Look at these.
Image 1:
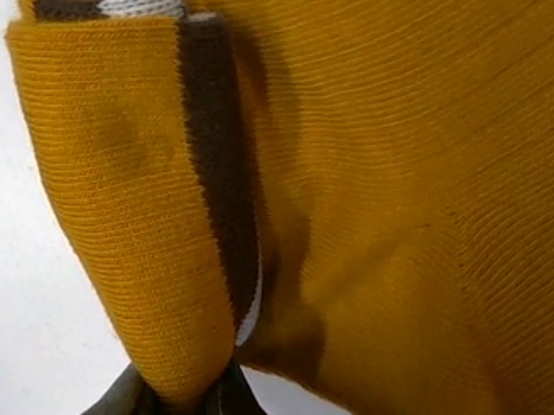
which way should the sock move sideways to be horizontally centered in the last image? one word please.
left
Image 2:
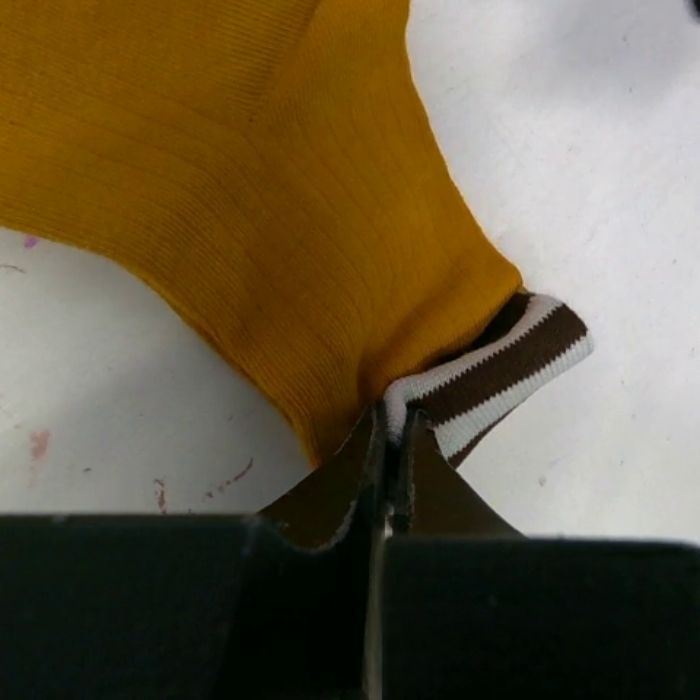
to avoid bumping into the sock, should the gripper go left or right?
right
